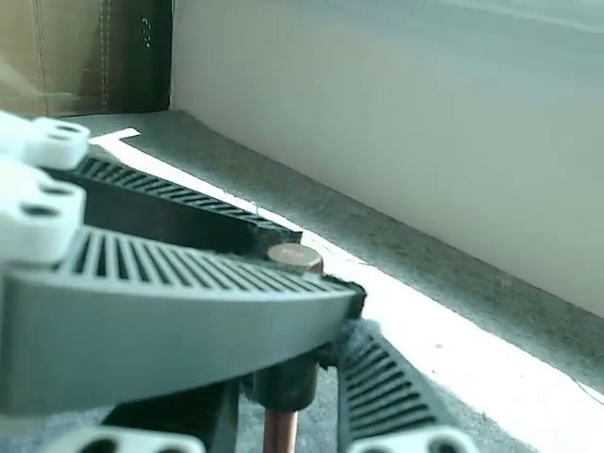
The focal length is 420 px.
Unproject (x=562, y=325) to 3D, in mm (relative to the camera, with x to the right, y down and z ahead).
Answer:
(233, 92, 399)

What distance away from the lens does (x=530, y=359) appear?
1.138 feet

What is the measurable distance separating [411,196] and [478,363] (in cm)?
23.8

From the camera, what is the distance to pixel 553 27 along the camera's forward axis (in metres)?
0.379

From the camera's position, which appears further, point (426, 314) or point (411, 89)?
point (411, 89)

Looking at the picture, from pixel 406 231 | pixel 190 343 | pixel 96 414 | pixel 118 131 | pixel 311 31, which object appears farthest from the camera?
pixel 118 131

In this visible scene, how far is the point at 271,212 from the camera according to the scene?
19.19 inches

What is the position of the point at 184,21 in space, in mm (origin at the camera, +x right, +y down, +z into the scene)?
(-208, -333, 692)

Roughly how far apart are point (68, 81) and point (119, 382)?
2.368ft

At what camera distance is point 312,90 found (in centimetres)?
57.1

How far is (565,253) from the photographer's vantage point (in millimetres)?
429

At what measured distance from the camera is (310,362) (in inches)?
4.68

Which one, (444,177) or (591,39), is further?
(444,177)

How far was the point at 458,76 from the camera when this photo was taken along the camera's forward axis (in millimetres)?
448

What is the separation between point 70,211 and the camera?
0.067 meters

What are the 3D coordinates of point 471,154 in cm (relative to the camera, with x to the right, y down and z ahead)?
(17.1, -7.9, 46.2)

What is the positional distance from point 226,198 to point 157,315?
1.448 ft

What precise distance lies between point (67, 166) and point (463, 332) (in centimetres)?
33.6

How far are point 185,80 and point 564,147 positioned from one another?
589mm

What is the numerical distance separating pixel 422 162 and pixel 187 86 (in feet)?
1.465

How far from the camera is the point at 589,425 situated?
296mm

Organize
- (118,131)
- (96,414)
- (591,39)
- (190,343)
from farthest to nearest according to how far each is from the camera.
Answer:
(118,131) > (591,39) > (96,414) > (190,343)
